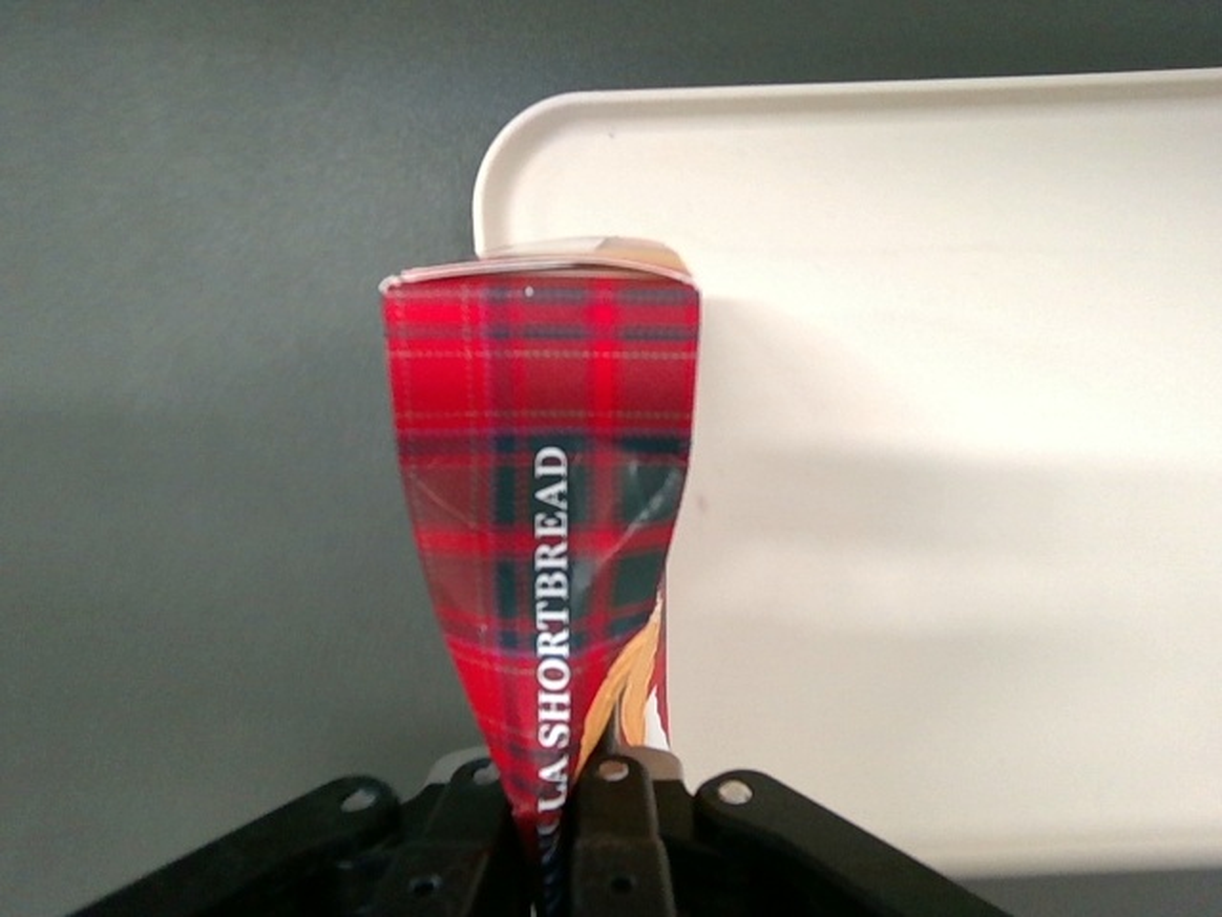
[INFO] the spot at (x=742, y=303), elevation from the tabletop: 0.0 centimetres
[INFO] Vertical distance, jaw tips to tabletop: 9.5 centimetres
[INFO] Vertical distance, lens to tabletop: 24.9 centimetres
